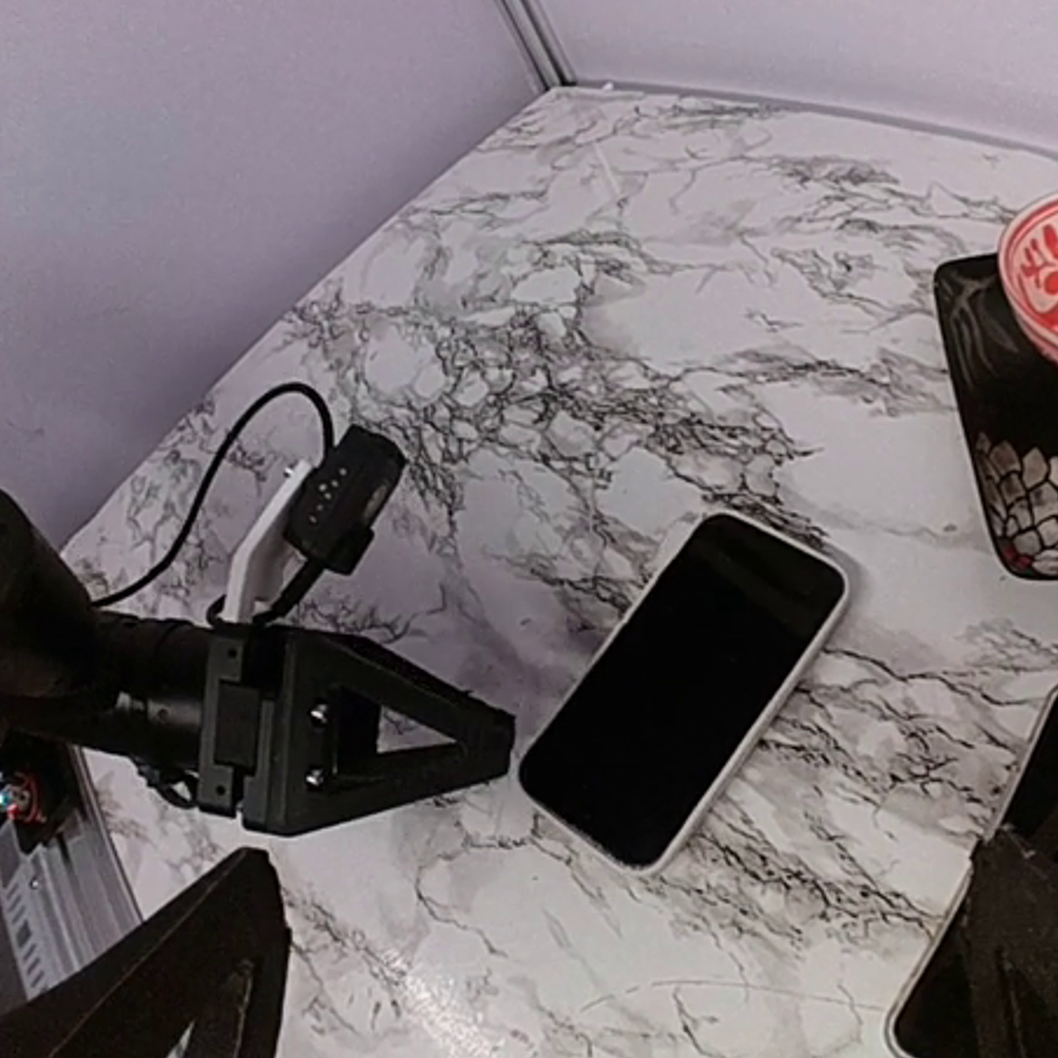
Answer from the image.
How far into the scene is the cased phone at (686, 684), counting from the camera? -> 322 mm or so.
Give me a length estimate for the cased phone at (686, 684). -> Roughly 152 mm.
